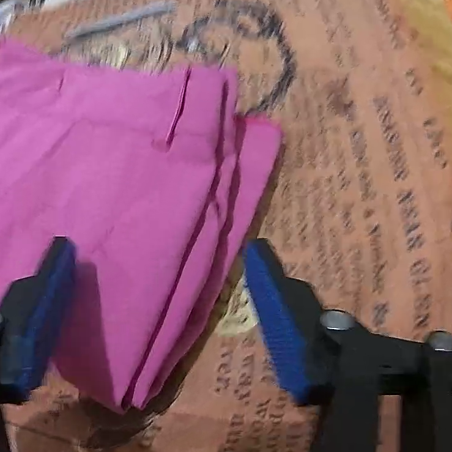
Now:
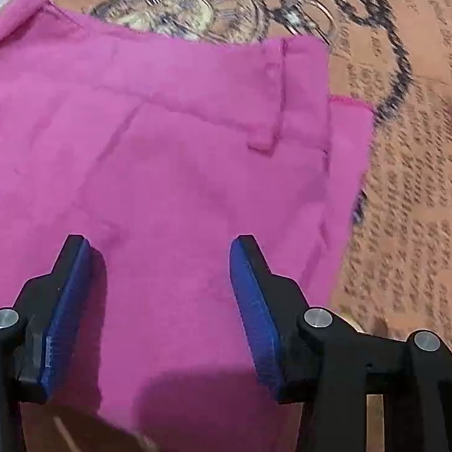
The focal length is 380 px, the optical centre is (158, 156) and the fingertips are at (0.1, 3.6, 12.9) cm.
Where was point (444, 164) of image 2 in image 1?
[326, 134]
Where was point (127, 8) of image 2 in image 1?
[63, 58]
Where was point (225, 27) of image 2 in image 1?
[136, 62]
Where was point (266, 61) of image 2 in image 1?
[172, 83]
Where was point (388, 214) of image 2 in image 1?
[270, 178]
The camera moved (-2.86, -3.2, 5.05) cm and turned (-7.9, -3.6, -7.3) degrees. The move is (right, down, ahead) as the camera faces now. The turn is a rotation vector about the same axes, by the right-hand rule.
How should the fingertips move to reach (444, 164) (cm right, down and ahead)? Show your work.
Match in image 1: (326, 134)
Lens distortion: too large to triangulate
Estimated depth ≈ 15.3 cm
Right of the camera ≈ 14.6 cm
Down from the camera ≈ 0.4 cm
From the fingertips = (right, down, depth) − fingertips = (14.6, 0.4, 15.3) − (0.1, 3.6, 12.9) = (14.5, -3.2, 2.4) cm
Between the fingers? no
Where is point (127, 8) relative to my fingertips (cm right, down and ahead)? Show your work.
Match in image 1: (63, 58)
Lens distortion: too large to triangulate
Estimated depth ≈ 26.7 cm
Right of the camera ≈ -2.3 cm
Down from the camera ≈ -11.0 cm
From the fingertips = (right, down, depth) − fingertips = (-2.3, -11.0, 26.7) − (0.1, 3.6, 12.9) = (-2.4, -14.6, 13.8) cm
Between the fingers? no
